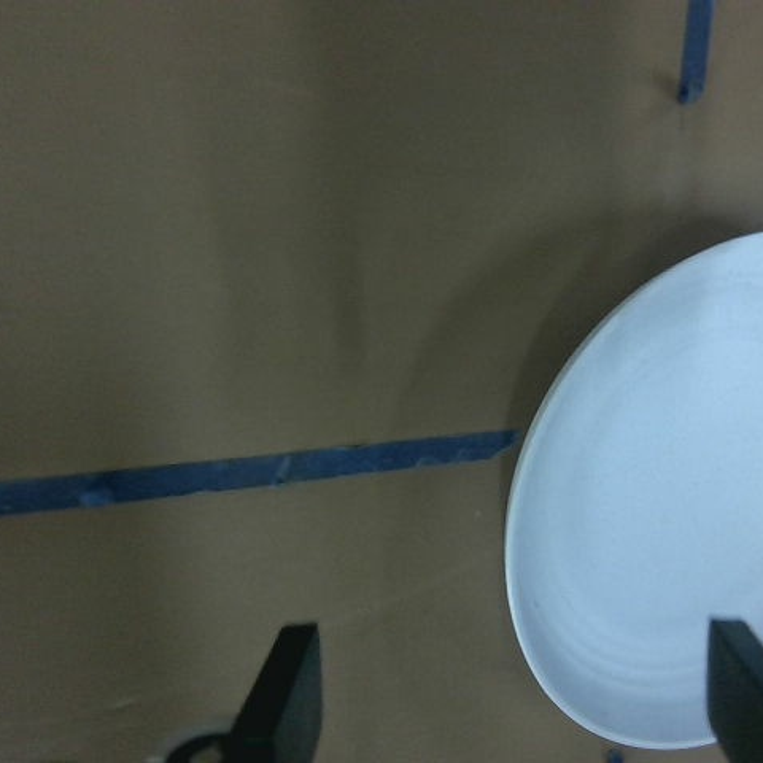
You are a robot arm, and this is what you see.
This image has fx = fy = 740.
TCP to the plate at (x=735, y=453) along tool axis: 134 millimeters.
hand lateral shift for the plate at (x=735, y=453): 99 millimeters to the right.
